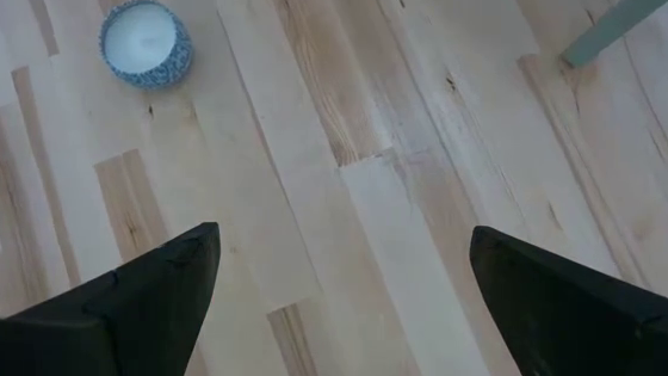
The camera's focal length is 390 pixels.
left or right from the gripper to the blue-and-white candle cup	left
forward end effector travel left to the blue-and-white candle cup	8 inches
